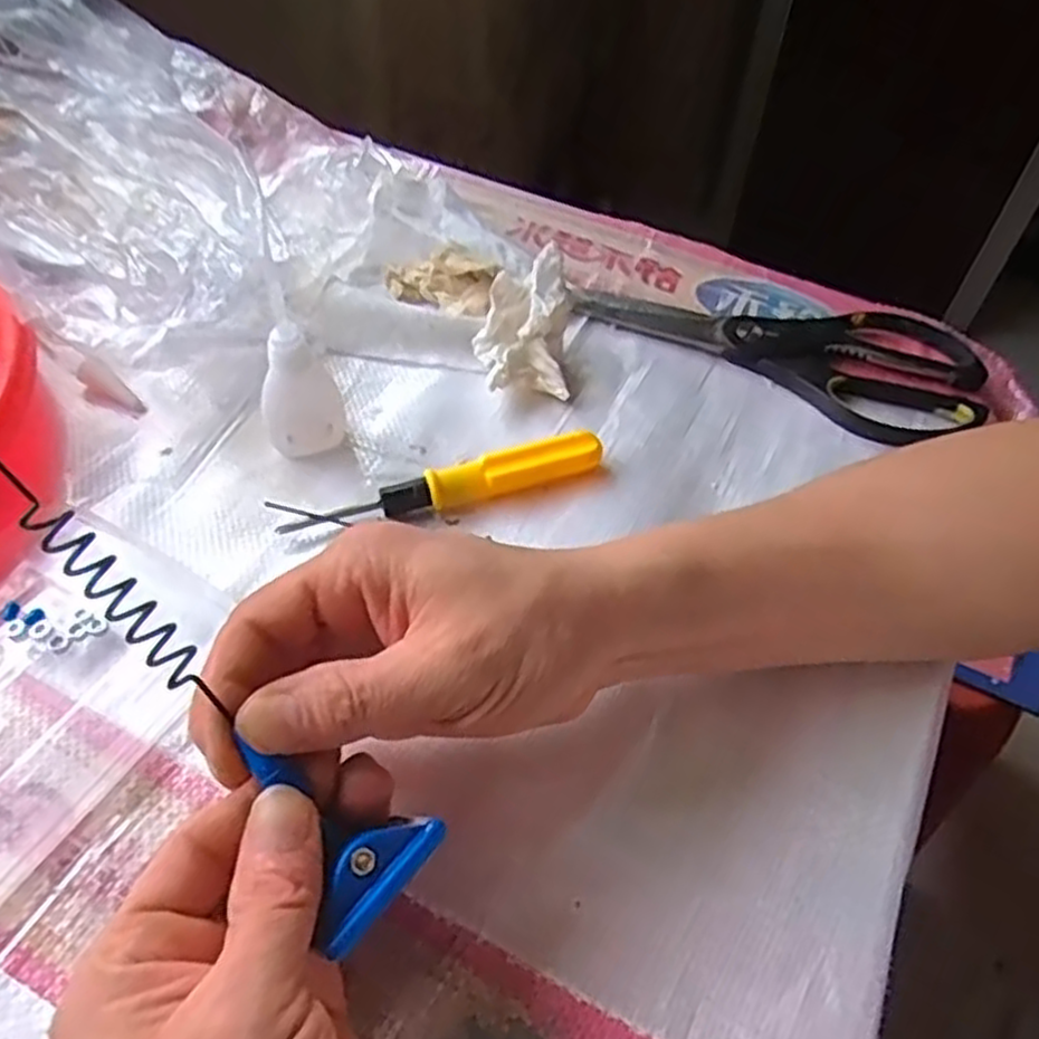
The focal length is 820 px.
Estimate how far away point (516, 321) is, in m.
0.377
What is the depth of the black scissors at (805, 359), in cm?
43.6
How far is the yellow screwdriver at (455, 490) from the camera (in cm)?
36.0
